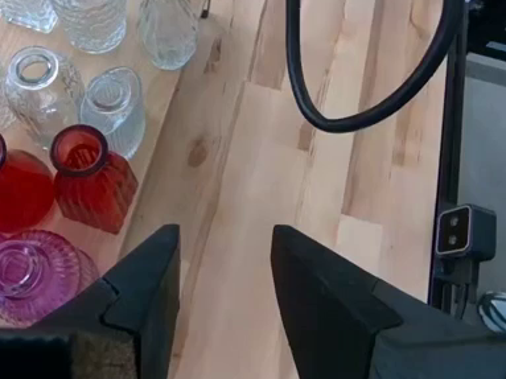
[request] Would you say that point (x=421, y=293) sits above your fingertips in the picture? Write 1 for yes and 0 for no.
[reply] 0
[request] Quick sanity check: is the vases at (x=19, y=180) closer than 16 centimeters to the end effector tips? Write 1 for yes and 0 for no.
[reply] 0
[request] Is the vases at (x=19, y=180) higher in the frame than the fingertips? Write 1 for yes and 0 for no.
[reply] 1
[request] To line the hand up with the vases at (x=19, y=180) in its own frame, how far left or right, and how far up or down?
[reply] left 14.2 centimeters / down 6.1 centimeters
